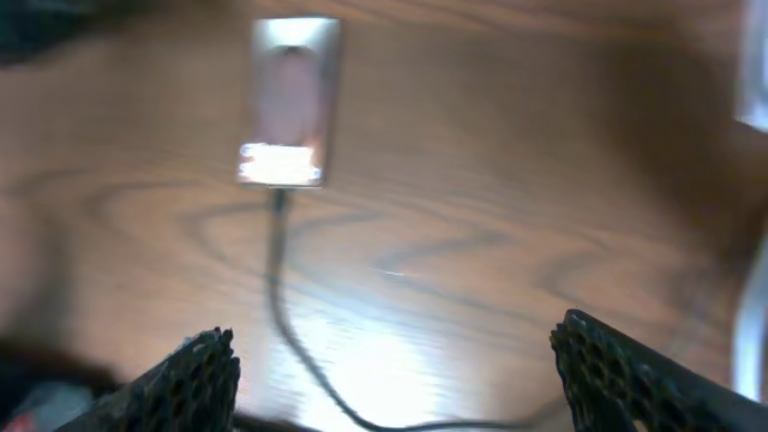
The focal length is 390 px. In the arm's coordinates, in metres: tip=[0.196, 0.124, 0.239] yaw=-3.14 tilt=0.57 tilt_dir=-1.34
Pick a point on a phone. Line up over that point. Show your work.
Phone: pixel (292, 102)
Where the gripper would land: (421, 290)
Gap right in the picture ~ -0.119 m
Gap up in the picture ~ 0.171 m
Picture right, in the arm's axes = (cos(yaw), sin(yaw)) = (cos(-3.14), sin(-3.14)) = (-1.000, -0.002)
Picture up, in the arm's axes = (-sin(yaw), cos(yaw)) = (0.002, -1.000)
Move = gap right * picture right + gap up * picture up = -0.119 * (-1.000, -0.002) + 0.171 * (0.002, -1.000) = (0.119, -0.171) m
Target = tip + move = (0.196, 0.124) + (0.119, -0.171) = (0.315, -0.047) m
Distance to move = sqrt(0.119**2 + (-0.171)**2) = 0.208 m
Lined up before the move (within 0.02 m)? 0.208 >= 0.02, so no
